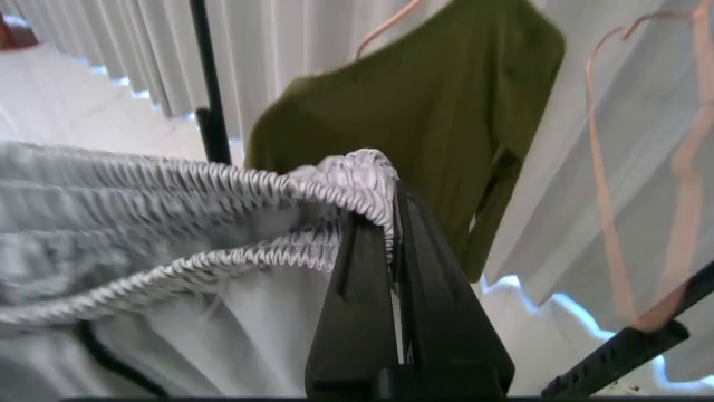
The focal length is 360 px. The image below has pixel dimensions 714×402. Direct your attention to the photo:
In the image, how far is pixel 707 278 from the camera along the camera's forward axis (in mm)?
367

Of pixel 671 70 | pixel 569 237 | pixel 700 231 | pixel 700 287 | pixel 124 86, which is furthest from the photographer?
pixel 124 86

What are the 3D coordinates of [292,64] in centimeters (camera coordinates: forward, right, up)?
(132.5, -22.9, 50.2)

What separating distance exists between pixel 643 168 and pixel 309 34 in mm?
1007

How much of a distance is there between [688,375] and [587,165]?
763mm

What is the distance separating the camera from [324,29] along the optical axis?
3.770ft

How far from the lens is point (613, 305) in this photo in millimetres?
1124

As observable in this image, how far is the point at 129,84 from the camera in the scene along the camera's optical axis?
2038mm

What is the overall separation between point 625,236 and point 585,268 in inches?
6.53

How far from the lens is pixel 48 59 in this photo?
6.981ft

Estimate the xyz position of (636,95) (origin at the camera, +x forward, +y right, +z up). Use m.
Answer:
(0.789, 0.624, 0.233)

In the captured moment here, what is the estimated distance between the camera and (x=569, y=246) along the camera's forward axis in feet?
3.478

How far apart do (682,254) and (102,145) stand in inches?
85.17

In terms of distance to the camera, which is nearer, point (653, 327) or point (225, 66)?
point (653, 327)

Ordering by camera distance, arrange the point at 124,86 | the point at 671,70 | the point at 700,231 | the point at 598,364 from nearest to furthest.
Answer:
the point at 598,364 → the point at 671,70 → the point at 700,231 → the point at 124,86

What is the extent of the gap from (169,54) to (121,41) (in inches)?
15.32

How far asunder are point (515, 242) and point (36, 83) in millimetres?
2503

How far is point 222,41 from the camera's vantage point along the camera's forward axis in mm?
1408

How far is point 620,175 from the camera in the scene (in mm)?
893

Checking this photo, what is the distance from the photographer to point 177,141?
1.727 metres

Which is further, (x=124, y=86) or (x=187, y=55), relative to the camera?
(x=124, y=86)

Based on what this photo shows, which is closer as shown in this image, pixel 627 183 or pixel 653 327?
pixel 653 327

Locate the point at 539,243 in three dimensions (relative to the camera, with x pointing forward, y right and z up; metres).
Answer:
(1.126, 0.578, -0.136)
